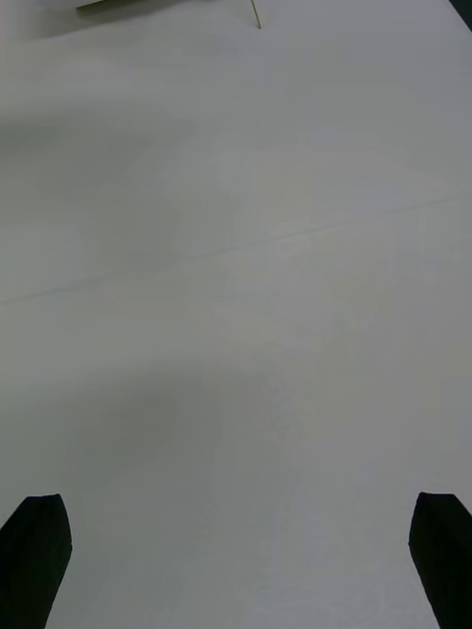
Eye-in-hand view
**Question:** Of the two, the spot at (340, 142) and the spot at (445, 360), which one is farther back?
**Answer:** the spot at (340, 142)

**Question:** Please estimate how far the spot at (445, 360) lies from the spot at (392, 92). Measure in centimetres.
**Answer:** ~34.5 centimetres

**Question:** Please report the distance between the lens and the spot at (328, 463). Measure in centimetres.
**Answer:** ~32.4 centimetres

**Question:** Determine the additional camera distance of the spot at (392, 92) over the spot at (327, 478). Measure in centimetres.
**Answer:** ~15.8 centimetres

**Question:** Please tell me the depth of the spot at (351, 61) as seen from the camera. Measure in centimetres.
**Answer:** ~50.5 centimetres

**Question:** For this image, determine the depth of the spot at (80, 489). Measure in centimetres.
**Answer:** ~33.2 centimetres

